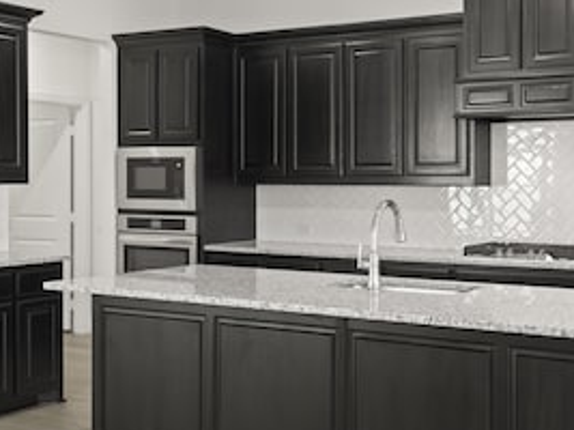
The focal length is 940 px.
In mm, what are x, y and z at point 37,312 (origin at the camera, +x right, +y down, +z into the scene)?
(-1493, 584, 5882)

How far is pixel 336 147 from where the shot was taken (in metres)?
6.60

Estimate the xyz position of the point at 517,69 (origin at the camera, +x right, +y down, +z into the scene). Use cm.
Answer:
(137, -86, 546)

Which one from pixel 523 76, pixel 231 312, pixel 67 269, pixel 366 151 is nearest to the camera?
pixel 231 312

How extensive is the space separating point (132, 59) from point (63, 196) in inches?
69.2

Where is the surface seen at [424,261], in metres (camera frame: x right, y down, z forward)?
(0.85, 0.28, 5.78)

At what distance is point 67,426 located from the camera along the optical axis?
17.9 ft

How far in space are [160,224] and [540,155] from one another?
2757 millimetres

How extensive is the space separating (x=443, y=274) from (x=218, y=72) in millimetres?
2386

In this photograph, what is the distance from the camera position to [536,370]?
10.7ft

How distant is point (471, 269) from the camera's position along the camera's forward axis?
18.3 feet

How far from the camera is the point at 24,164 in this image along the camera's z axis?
6.11 m

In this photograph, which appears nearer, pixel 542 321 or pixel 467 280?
pixel 542 321

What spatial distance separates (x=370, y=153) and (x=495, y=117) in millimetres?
1018

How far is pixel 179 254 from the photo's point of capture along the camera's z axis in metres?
6.85

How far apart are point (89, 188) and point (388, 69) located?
3.15 metres

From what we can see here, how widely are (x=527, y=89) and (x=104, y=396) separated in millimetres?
2907

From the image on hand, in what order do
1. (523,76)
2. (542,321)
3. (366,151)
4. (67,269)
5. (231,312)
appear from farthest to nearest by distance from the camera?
(67,269), (366,151), (523,76), (231,312), (542,321)

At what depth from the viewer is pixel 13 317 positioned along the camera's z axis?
573cm

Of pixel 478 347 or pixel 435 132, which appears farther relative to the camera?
pixel 435 132

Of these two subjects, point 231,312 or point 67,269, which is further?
point 67,269

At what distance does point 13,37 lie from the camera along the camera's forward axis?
5997 mm

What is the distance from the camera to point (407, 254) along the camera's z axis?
20.1ft
